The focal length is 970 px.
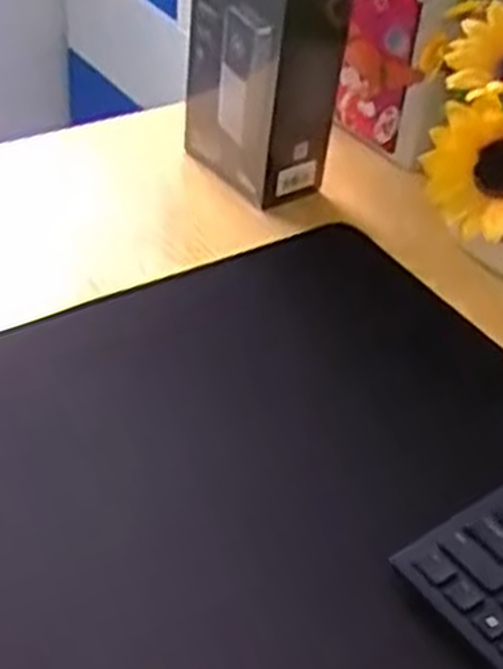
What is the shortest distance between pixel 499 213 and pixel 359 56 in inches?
8.56

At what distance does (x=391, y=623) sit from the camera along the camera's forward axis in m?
0.677

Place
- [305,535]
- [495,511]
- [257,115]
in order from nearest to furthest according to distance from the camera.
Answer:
[495,511]
[305,535]
[257,115]

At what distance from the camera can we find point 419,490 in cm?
66.2

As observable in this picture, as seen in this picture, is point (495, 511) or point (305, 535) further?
point (305, 535)

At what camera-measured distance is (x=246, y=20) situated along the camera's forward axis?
2.257 ft

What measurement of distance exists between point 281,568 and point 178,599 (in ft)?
0.240

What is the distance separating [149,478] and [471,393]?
0.726 feet

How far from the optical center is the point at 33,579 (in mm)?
609

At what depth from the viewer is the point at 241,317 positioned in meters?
0.601

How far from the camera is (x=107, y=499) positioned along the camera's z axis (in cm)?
60.2

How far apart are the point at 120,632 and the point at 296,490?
0.508ft

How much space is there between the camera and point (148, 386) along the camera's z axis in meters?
0.583

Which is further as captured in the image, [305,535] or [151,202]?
[151,202]

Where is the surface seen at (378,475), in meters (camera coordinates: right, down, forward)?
(0.086, 0.096, 0.649)

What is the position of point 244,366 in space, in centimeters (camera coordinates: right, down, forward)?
(-0.4, 2.0, 59.9)

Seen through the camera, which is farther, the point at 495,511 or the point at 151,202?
the point at 151,202

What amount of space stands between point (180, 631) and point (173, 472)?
0.415 ft

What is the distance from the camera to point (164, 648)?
65.5 centimetres

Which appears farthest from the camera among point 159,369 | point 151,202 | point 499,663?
point 151,202

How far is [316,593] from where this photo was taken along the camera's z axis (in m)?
0.666

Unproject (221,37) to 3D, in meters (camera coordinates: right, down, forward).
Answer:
(-0.021, -0.208, 0.717)

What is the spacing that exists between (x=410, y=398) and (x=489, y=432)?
64mm
